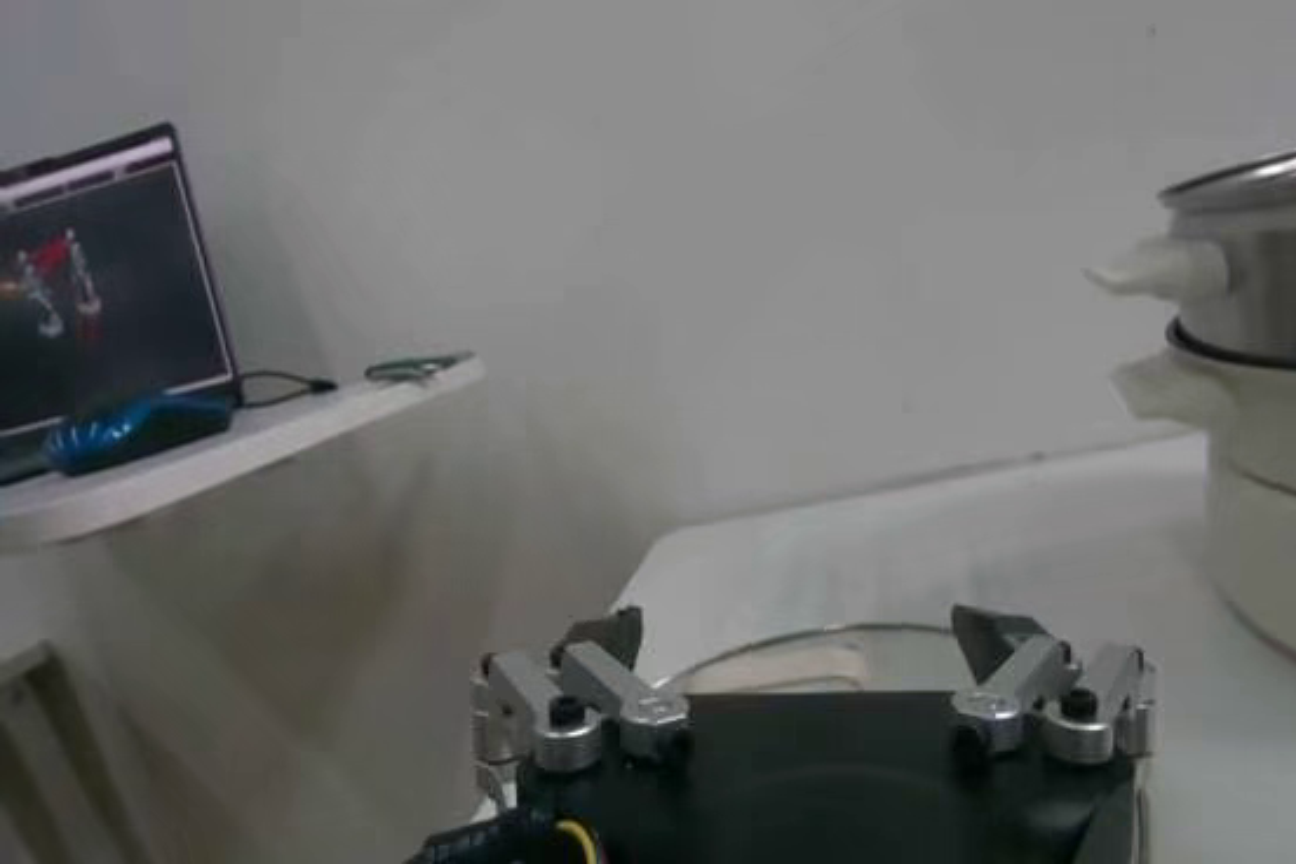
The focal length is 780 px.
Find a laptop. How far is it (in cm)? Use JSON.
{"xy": [111, 320], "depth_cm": 71.6}
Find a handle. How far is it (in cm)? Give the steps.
Location: (1170, 268)
Edges: (1088, 270), (1226, 270)
Apparent size = 1226 - 1088 = 138 px
Physical size ≈ 5.9 cm
Distance from the camera = focal length × physical size / apparent size = 780 × 5.9 / 138 = 33.3 cm
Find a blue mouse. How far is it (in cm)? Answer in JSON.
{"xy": [144, 428], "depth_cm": 43.6}
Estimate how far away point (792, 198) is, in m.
0.678
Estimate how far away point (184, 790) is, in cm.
101.9
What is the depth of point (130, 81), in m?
0.752
